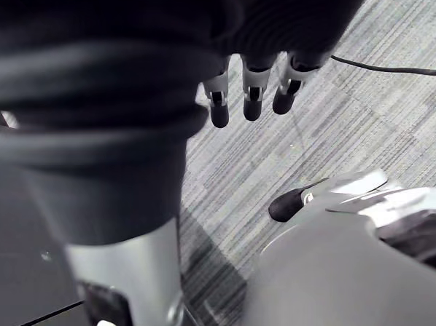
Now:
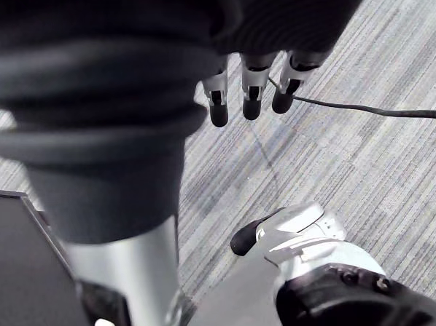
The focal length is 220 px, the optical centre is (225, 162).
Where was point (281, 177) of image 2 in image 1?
[328, 147]
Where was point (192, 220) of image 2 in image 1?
[230, 185]
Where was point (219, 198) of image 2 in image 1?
[258, 163]
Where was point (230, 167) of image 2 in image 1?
[273, 133]
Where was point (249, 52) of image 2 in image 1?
on the gripper
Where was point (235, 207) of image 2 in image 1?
[275, 173]
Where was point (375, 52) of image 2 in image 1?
out of view
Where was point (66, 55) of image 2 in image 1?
on the gripper
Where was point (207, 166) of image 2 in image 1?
[248, 130]
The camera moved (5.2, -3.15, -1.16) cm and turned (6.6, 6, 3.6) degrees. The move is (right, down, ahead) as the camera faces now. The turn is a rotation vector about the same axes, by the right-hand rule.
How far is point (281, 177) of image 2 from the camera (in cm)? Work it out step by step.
Same point in image 1: (328, 147)
Lens distortion: small
With the camera's turn undone = (328, 147) rotated by (-6.6, -6, -3.6) degrees = (301, 167)
Disparity in x = 301 - 281 = 20 px
Pixels from centre = 301 - 225 = 76 px
Depth = (focal length * move right - pixels from centre * move ahead) / disparity = (220 * 5.2 - 76 * (-1.16)) / 20 = (1144 - (-88.16)) / 20 = 1232.16 / 20 = 61.6 cm
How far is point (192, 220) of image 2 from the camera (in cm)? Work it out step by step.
Same point in image 1: (230, 185)
Lens distortion: small
With the camera's turn undone = (230, 185) rotated by (-6.6, -6, -3.6) degrees = (209, 212)
Disparity in x = 209 - 192 = 17 px
Pixels from centre = 209 - 225 = -16 px
Depth = (focal length * move right - pixels from centre * move ahead) / disparity = (220 * 5.2 - (-16) * (-1.16)) / 17 = (1144 - 18.56) / 17 = 1125.44 / 17 = 66.2 cm
